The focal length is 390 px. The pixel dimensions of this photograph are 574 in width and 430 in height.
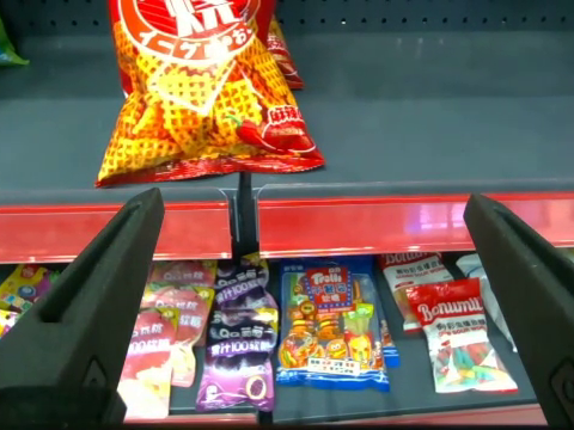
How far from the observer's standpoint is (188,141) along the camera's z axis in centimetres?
24.5

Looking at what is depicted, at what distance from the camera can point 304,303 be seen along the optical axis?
0.64m

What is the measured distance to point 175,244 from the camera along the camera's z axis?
0.860ft

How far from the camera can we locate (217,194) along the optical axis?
0.860 ft

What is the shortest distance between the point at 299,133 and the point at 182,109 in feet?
0.26

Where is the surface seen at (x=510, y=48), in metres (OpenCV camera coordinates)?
(0.255, -0.191, 0.450)

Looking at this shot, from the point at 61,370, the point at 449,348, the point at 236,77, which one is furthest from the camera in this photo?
the point at 449,348

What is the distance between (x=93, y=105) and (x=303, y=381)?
17.73 inches

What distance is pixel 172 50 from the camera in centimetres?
23.6

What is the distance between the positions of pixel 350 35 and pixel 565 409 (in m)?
0.46

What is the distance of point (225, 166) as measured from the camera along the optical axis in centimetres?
26.9

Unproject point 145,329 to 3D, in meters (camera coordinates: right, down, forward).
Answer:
(-0.211, 0.170, 0.578)

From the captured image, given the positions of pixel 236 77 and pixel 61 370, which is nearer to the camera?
pixel 61 370

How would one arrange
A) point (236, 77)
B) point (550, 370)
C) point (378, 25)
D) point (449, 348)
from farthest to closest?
point (449, 348), point (378, 25), point (236, 77), point (550, 370)

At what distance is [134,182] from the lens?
0.863 feet

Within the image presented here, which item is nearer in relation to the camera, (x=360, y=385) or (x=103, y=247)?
(x=103, y=247)

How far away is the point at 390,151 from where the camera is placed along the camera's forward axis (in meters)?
0.30

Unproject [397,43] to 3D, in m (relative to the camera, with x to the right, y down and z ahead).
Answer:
(0.126, -0.196, 0.452)

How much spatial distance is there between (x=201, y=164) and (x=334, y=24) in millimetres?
301

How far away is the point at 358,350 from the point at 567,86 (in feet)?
1.40

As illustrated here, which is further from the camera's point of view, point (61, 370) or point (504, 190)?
point (504, 190)

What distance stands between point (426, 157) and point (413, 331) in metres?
0.43

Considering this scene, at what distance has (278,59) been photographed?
0.35m
